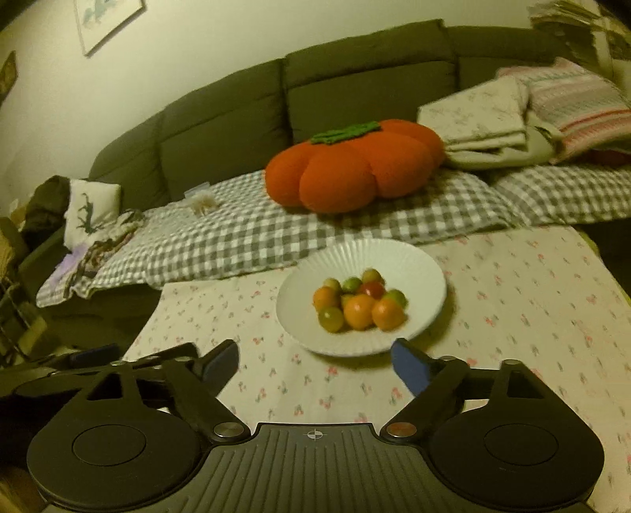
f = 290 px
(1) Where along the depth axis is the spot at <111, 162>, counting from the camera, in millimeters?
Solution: 1104 millimeters
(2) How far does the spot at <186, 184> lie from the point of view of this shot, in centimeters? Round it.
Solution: 106 centimeters
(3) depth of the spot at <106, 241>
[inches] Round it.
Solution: 33 inches
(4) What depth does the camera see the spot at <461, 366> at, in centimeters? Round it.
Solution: 8 centimeters
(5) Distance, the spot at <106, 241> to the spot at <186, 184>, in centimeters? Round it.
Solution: 39 centimeters
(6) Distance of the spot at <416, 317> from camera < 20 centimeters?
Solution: no
